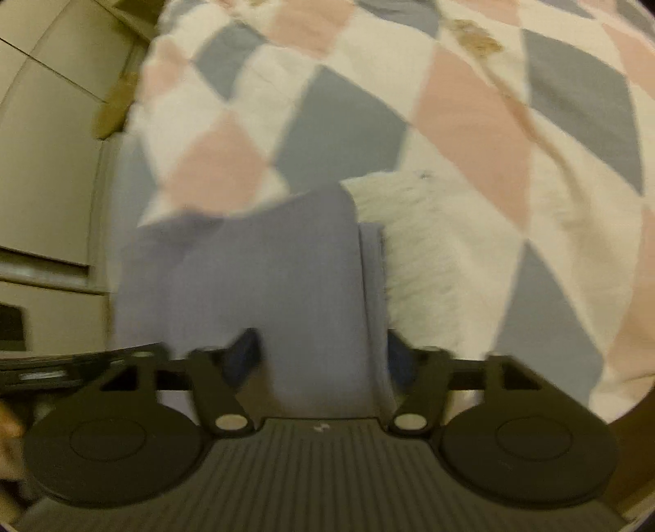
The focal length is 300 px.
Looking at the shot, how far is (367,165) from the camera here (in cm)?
28.5

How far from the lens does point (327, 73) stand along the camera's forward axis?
318mm

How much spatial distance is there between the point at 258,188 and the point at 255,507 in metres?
0.32

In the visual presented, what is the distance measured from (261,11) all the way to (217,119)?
248 mm

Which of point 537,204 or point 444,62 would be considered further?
point 444,62

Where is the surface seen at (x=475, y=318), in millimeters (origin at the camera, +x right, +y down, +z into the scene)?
(125, 46, 223)

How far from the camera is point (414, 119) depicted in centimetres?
26.9

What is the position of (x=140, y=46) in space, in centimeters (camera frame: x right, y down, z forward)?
(-123.3, -146.7, 139.8)

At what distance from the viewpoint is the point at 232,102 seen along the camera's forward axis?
369 millimetres

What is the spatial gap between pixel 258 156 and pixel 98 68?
176.7 cm

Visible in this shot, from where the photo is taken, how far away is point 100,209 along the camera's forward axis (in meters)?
1.32

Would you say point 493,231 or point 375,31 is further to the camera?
point 375,31

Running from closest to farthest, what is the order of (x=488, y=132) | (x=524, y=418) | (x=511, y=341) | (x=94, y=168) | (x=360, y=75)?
(x=524, y=418) < (x=511, y=341) < (x=488, y=132) < (x=360, y=75) < (x=94, y=168)

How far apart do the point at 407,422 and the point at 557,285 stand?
0.23 m

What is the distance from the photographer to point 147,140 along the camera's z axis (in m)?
0.38

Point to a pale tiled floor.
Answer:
(53,123)

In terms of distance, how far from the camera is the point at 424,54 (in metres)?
0.29

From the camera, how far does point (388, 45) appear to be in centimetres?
30.4
